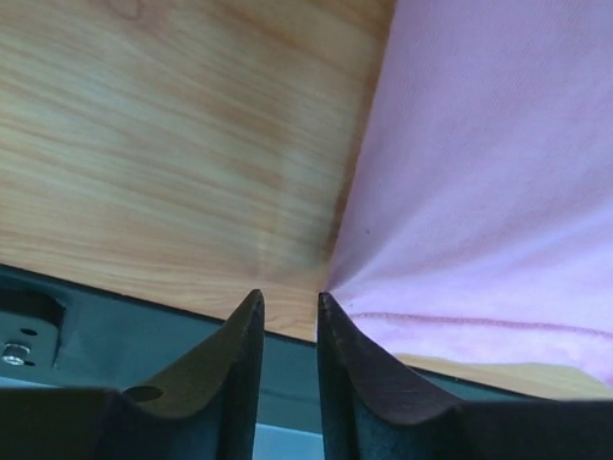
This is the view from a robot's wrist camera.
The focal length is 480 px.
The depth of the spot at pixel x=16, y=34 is 8.6 cm.
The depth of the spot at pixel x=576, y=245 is 12.7 cm.
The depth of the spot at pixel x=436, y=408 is 6.8 cm.
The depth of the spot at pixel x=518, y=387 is 23.2 cm.
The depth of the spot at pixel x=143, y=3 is 8.1 cm.
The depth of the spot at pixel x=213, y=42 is 8.6 cm.
